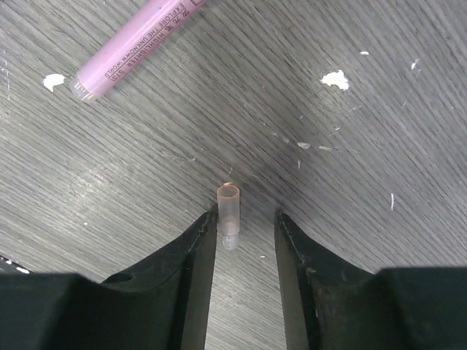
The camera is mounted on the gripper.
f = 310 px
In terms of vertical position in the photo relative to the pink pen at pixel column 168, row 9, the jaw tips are further down.
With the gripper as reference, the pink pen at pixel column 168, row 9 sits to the left.
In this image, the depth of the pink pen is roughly 9.3 cm.
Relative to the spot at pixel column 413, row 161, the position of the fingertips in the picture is lower.
